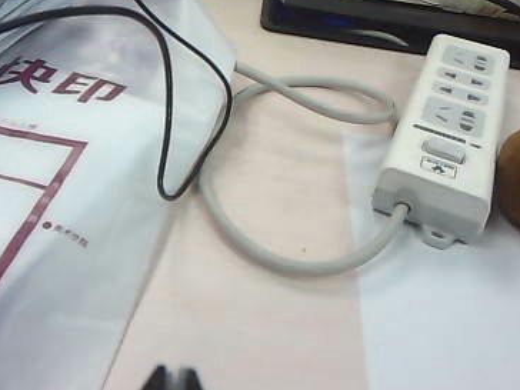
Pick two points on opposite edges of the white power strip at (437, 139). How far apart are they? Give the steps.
Real span ~ 5.4 cm
Endpoints: (397, 128), (495, 155)
Span in pixels = sqrt((495 - 397)**2 + (155 - 128)**2) = 102 px
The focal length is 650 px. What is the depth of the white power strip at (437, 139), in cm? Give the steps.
Depth = focal length * real span / span in pixels = 650 * 5.4 / 102 = 34.4 cm
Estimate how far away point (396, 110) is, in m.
0.439
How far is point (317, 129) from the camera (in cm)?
42.1
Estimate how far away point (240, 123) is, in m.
0.416
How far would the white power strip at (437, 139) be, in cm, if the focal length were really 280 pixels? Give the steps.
Depth = focal length * real span / span in pixels = 280 * 5.4 / 102 = 14.8 cm
